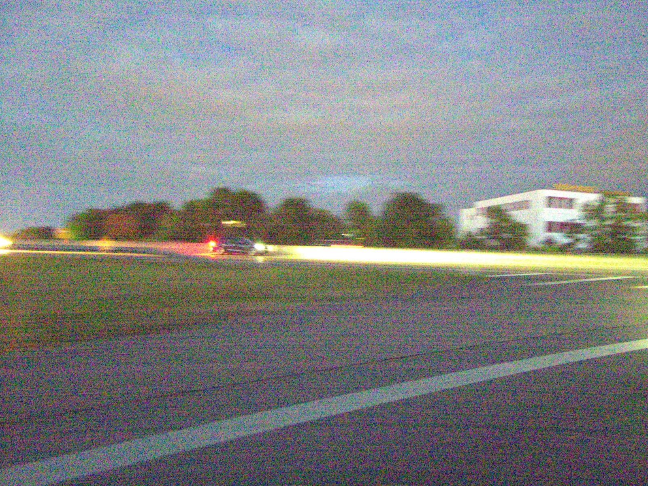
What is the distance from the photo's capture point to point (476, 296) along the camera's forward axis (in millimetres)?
9863

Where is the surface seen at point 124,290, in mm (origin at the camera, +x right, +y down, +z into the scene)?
(-4487, 1030, 9351)

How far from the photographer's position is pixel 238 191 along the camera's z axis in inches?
3016

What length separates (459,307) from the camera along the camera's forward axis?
318 inches

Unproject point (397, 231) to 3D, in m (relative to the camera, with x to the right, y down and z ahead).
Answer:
(10.67, -1.63, 56.93)

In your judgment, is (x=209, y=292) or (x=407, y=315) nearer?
(x=407, y=315)

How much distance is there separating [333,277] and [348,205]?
1830 inches

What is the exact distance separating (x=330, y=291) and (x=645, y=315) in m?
6.63

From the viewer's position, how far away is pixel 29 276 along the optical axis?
40.0 ft

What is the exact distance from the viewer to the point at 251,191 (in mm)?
77301

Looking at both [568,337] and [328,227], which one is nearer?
[568,337]

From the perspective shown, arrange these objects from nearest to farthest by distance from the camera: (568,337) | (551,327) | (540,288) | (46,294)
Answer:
(568,337) → (551,327) → (46,294) → (540,288)

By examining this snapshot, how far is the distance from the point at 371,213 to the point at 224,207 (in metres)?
32.7

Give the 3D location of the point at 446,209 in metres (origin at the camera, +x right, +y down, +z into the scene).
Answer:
(24.33, -6.39, 77.88)

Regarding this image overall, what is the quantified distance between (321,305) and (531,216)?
78817mm

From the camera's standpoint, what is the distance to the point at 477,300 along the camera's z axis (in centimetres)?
922

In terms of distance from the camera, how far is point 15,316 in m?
6.46

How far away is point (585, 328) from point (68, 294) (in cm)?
999

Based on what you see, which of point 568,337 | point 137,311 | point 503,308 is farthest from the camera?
point 503,308

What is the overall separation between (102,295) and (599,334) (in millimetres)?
9146

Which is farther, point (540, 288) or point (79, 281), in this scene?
point (540, 288)

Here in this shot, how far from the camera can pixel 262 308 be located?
7.28 metres

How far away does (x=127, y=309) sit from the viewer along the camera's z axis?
23.0 feet
